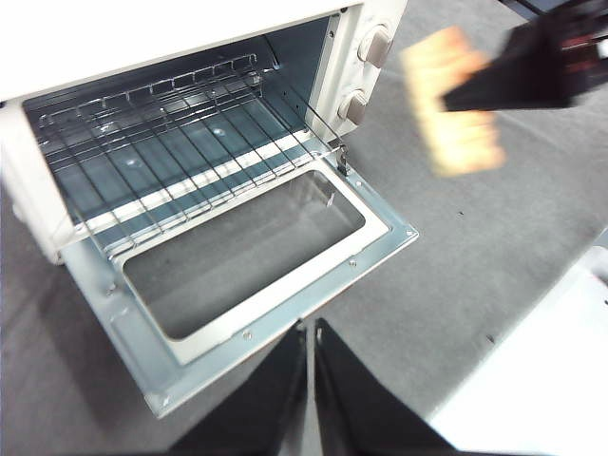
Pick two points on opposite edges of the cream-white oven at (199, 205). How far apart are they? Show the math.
True size ≈ 32.4 cm
Endpoints: (18, 215), (379, 196)
Apparent size = √((379 − 18)² + (215 − 196)²) = 361 px
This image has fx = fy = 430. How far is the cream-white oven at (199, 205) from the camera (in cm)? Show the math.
Depth = focal length × true size ÷ apparent size = 430 × 32.4 ÷ 361 = 38.6 cm
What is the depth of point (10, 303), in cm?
36.5
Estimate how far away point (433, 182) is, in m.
0.553
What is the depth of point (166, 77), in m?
0.477
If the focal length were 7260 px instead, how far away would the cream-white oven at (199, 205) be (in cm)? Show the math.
Depth = focal length × true size ÷ apparent size = 7260 × 32.4 ÷ 361 = 651.6 cm
